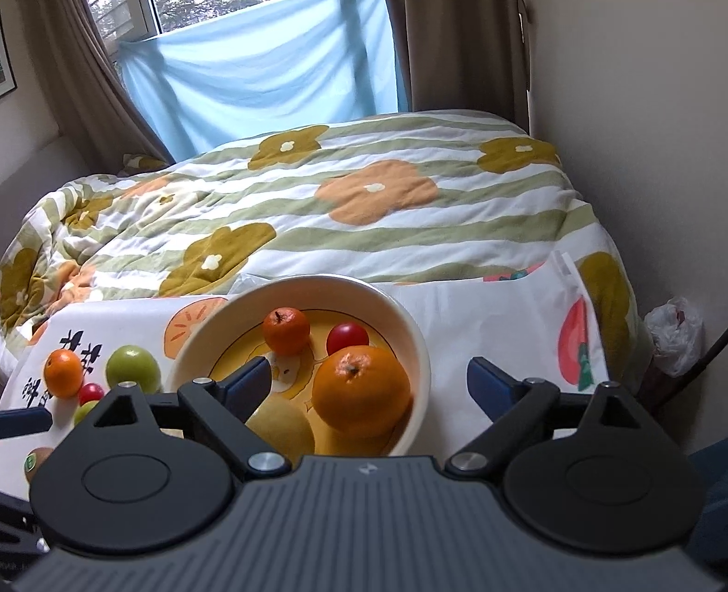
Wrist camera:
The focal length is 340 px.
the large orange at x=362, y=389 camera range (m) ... 0.19
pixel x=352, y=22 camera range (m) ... 1.09
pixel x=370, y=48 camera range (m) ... 1.18
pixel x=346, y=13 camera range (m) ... 1.06
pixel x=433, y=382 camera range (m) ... 0.24
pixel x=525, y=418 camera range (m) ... 0.07
